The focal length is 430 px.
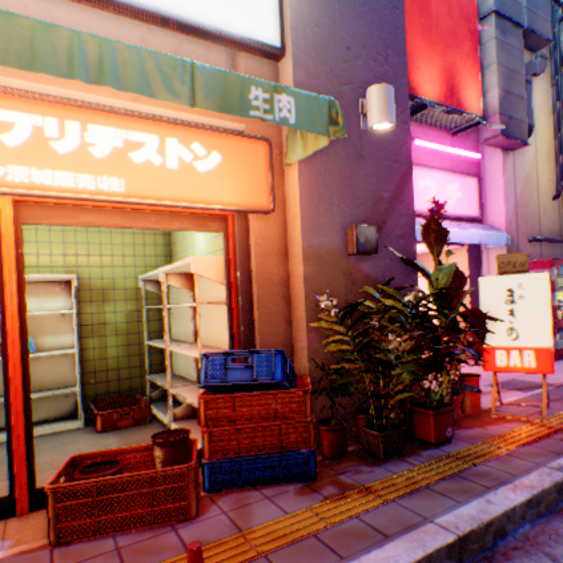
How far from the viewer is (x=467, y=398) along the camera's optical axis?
4.86m

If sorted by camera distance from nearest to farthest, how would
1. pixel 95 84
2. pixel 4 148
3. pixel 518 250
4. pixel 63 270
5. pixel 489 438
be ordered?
pixel 95 84
pixel 4 148
pixel 489 438
pixel 63 270
pixel 518 250

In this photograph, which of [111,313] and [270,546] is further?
[111,313]

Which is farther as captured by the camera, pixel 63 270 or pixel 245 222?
pixel 63 270

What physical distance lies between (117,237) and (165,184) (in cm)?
312

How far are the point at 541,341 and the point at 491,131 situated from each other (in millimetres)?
5360

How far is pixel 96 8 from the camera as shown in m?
3.86

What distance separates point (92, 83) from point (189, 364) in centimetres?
405

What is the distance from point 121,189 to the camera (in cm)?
379

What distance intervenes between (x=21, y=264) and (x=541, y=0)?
11.3m

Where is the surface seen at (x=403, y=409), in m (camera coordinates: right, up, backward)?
(1.26, -1.31, -4.17)

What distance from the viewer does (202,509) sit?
3.20 meters

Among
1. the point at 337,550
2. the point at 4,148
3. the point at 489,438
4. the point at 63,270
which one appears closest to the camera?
the point at 337,550

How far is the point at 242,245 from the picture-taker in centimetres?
439

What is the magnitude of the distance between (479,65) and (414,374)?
7527 millimetres

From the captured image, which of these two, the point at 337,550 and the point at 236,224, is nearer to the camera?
the point at 337,550

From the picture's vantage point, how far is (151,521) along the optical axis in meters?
3.01

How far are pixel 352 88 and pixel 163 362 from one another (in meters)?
4.80

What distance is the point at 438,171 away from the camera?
8.48 metres

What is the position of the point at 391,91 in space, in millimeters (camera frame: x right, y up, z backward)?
(1166, 1969, -4394)

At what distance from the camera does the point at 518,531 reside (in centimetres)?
271

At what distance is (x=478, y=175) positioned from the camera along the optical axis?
9.26 meters

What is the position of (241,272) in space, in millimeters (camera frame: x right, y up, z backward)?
(-372, 84, -4362)
